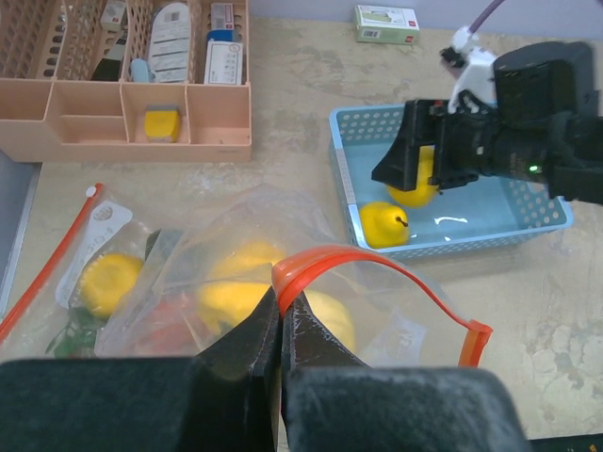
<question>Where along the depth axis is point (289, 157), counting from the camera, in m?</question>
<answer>0.552m</answer>
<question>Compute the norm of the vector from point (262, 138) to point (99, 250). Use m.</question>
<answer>0.274m</answer>
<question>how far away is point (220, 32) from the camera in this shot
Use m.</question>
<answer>0.599m</answer>
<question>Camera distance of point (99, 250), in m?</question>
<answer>0.423m</answer>
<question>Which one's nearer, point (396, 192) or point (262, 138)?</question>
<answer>Point (396, 192)</answer>
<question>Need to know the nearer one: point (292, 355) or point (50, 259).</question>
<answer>Point (292, 355)</answer>
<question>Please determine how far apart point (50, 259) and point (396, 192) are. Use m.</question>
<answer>0.444m</answer>
